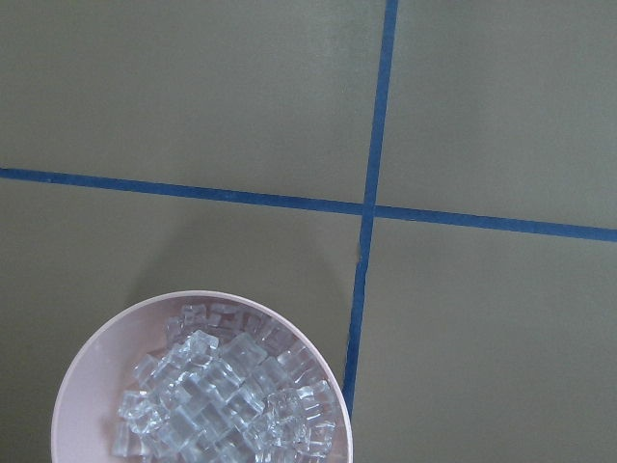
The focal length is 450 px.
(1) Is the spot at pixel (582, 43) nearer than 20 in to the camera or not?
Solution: yes
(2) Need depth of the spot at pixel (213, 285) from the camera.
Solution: approx. 15.4 in
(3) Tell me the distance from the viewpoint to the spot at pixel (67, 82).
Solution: approx. 16.0 in
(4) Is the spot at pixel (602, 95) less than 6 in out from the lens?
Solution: no
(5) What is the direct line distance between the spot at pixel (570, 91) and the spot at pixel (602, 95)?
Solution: approx. 1.0 in
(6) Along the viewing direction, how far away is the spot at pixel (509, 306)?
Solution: approx. 14.6 in
